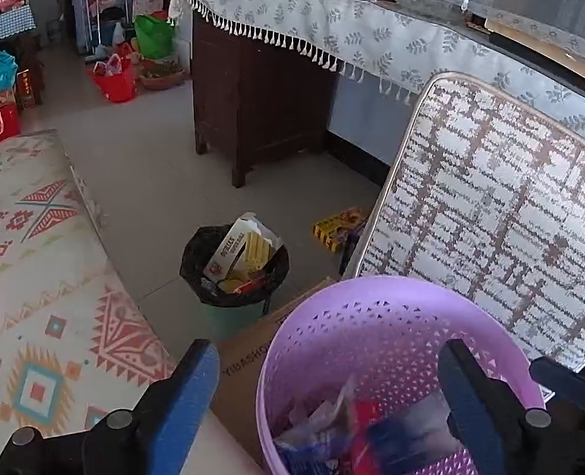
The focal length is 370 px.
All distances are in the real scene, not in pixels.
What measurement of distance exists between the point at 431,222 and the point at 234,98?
1.064m

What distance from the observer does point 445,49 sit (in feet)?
2.077

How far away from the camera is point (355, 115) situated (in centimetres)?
160.8

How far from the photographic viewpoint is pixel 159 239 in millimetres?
1350

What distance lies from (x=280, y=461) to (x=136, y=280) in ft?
3.844

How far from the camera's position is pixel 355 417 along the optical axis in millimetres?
350

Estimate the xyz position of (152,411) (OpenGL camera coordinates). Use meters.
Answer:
(-0.036, -0.042, -0.079)

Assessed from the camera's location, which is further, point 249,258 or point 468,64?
point 249,258

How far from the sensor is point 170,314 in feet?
3.691

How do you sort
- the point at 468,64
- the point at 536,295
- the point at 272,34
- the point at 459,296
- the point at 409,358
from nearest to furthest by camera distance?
1. the point at 459,296
2. the point at 409,358
3. the point at 536,295
4. the point at 468,64
5. the point at 272,34

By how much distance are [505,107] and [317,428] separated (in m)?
0.437

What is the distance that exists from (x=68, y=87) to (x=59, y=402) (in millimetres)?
3089

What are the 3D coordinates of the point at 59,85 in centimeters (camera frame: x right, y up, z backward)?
(-200.8, 128.0, -245.3)

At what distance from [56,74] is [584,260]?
381.0 centimetres

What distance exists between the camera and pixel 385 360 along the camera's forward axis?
1.126 feet

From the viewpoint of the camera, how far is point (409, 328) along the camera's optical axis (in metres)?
0.316

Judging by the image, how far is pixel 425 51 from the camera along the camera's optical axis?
0.670m

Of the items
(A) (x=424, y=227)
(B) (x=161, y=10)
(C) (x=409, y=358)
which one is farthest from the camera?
(B) (x=161, y=10)

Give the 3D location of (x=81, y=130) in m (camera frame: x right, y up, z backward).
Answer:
(-1.316, 0.657, -1.917)

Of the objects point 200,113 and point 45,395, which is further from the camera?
point 200,113

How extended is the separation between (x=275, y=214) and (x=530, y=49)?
3.698 feet

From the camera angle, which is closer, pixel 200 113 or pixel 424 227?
pixel 424 227

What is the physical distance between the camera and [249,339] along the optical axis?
50.6cm
